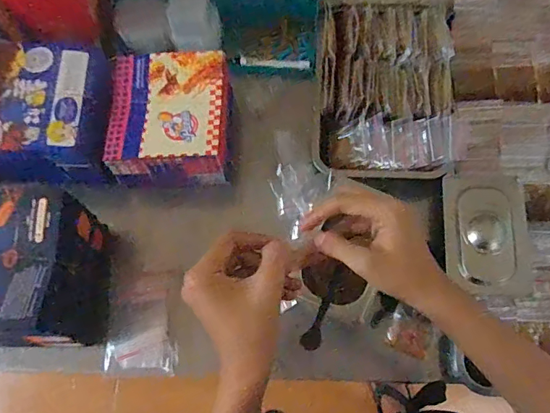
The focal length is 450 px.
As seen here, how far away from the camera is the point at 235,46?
79.1cm

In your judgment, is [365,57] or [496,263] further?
[365,57]

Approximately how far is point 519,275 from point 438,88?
0.996ft

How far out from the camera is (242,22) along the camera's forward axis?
0.781 metres

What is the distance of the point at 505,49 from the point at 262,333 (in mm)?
646

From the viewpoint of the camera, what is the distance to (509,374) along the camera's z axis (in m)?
0.574

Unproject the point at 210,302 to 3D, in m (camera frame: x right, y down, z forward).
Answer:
(-0.050, 0.077, 0.363)

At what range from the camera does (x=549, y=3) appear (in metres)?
0.700

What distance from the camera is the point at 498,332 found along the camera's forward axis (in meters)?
0.580

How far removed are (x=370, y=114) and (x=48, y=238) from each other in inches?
18.55

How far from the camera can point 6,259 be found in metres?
0.580

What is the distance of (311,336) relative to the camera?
486 millimetres

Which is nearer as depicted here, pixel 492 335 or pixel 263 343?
pixel 263 343

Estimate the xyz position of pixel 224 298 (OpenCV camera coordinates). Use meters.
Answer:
(-0.039, 0.074, 0.364)

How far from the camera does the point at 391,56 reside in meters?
0.716

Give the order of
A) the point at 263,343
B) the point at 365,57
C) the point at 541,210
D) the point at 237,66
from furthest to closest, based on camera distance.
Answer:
the point at 237,66
the point at 365,57
the point at 541,210
the point at 263,343

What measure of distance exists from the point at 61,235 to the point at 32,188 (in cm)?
6.9

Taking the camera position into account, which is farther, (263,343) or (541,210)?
(541,210)

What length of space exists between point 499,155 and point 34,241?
645 mm

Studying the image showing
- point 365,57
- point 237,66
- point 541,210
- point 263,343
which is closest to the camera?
point 263,343

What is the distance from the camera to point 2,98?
2.243 ft

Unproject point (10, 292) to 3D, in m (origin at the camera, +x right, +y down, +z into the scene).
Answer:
(-0.306, 0.102, 0.559)

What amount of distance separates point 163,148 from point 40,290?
0.236m
